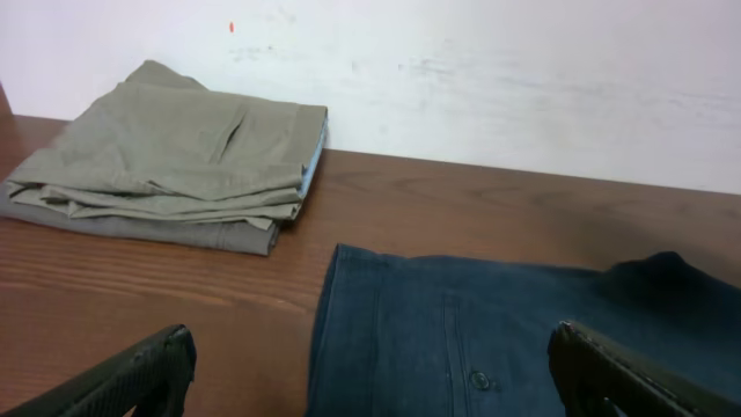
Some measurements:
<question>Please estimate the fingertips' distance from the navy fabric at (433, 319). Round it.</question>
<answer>around 24 centimetres</answer>
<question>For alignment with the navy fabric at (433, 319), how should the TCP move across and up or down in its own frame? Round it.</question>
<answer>right by 5 centimetres / down by 15 centimetres</answer>
